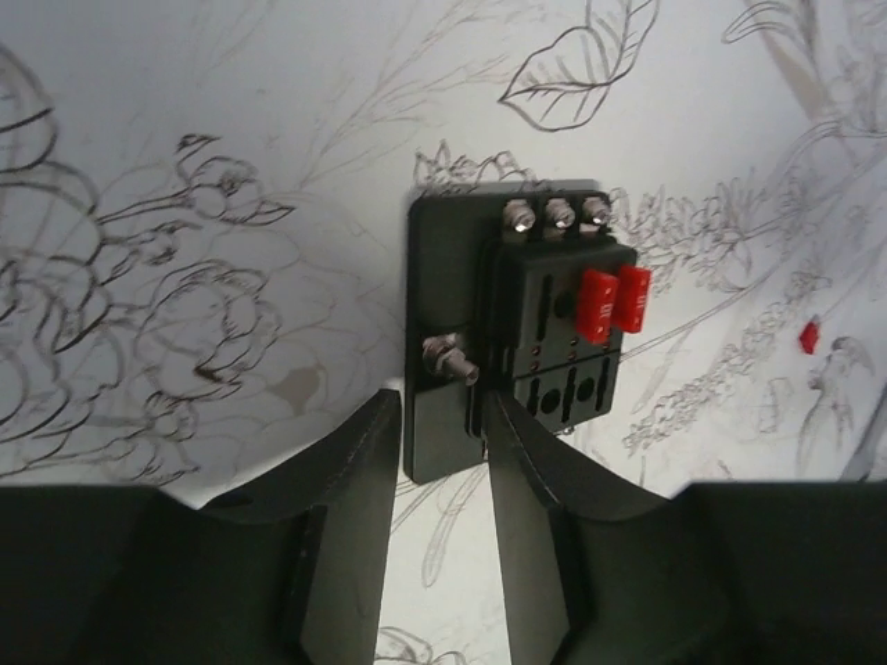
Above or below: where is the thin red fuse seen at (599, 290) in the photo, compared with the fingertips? above
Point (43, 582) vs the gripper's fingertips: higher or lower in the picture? lower
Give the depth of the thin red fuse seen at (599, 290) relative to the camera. around 14.6cm
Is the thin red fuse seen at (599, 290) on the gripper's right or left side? right
